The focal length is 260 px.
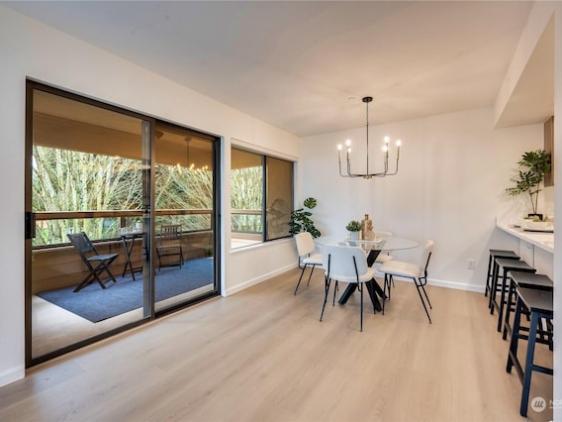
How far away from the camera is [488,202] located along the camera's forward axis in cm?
357

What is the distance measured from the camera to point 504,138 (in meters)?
3.47

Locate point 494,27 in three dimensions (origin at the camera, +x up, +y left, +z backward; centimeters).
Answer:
(138, -161, -192)

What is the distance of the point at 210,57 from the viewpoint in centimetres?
244

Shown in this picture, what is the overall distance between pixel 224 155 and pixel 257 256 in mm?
1660

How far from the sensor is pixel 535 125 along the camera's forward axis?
3273 mm

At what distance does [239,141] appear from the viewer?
3.84m

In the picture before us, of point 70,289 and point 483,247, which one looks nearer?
point 70,289

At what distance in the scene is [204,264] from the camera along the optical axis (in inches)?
140

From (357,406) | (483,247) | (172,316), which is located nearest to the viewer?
(357,406)

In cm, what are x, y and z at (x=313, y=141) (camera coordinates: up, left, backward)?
(136, -64, -507)

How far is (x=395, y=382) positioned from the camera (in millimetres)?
1806

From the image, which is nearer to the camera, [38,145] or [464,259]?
[38,145]

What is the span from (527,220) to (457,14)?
250cm

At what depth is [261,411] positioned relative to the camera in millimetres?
1581

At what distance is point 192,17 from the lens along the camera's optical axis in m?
1.91

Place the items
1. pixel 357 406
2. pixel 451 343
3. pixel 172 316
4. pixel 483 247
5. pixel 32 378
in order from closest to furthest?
pixel 357 406 → pixel 32 378 → pixel 451 343 → pixel 172 316 → pixel 483 247

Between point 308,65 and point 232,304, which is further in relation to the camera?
point 232,304

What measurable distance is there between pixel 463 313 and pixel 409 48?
9.29 feet

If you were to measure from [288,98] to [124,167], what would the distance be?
206cm

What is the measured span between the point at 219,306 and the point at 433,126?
4.01 metres

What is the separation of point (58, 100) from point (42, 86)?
0.14m

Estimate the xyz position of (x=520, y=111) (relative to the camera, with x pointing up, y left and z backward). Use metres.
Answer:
(1.11, -2.70, -2.85)
